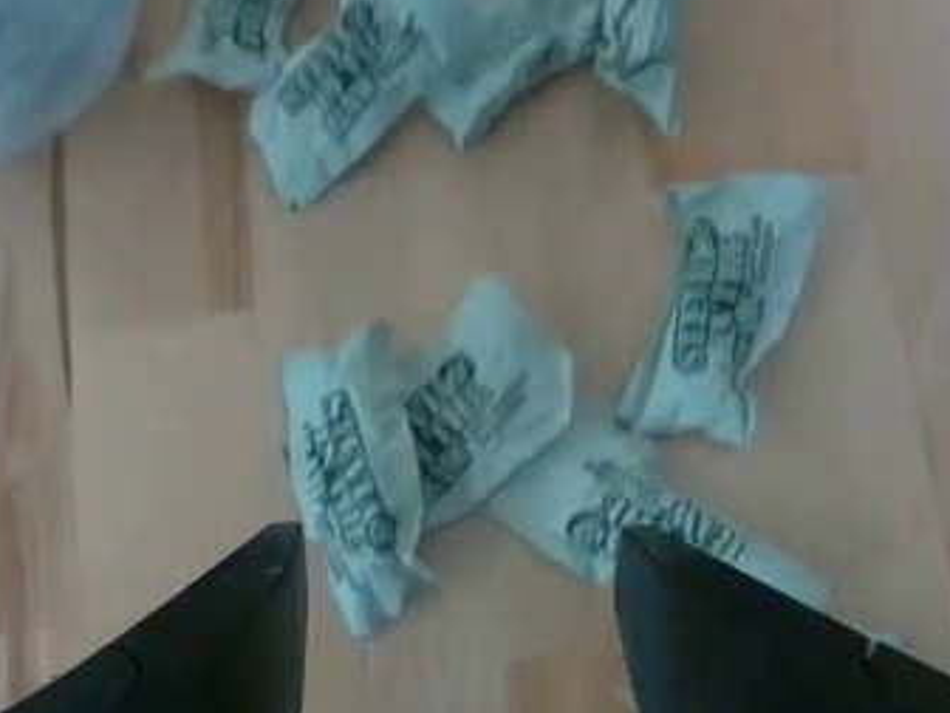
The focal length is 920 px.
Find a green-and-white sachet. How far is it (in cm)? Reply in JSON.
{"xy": [753, 216], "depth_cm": 18.5}
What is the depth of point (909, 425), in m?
0.179
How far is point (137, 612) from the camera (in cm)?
19.3
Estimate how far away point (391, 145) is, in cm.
20.5
